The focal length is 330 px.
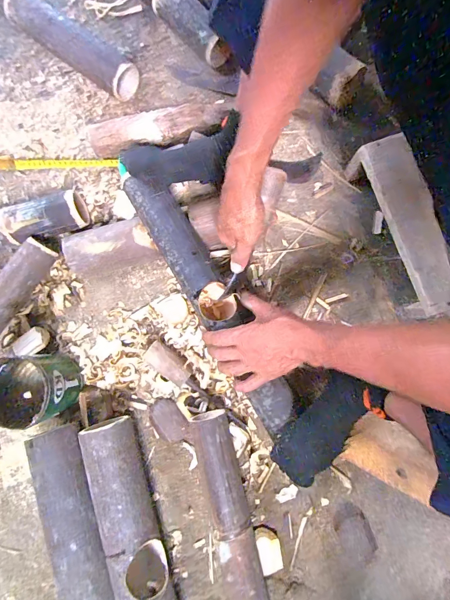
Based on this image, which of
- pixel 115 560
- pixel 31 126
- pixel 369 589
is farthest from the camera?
pixel 31 126

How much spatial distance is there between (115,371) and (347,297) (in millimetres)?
418

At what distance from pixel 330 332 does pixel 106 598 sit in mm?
468

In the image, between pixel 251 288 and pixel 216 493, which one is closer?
pixel 216 493

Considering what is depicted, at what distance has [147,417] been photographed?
0.56 meters

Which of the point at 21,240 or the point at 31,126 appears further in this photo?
the point at 31,126

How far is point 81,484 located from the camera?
490 millimetres

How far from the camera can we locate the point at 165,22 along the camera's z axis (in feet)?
2.11

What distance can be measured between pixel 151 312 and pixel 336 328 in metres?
0.32

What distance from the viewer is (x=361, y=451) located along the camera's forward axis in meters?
0.51

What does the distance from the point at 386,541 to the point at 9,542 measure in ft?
1.95

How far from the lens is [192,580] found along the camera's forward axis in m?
0.52

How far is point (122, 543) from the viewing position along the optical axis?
17.96 inches

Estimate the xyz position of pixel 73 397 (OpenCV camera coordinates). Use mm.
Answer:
(-245, 158, 545)

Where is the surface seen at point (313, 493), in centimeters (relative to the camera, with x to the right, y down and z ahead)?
(14.4, 31.4, 54.3)

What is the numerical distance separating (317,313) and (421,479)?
0.937ft

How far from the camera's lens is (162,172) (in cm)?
50.8

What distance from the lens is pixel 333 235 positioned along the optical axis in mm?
591

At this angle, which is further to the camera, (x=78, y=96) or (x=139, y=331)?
(x=78, y=96)

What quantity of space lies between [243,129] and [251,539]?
0.55 m

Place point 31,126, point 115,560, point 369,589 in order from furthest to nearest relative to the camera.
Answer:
point 31,126 > point 369,589 > point 115,560

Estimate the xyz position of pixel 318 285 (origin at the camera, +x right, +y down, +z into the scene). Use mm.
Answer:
(165, -26, 584)

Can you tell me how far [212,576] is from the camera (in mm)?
523
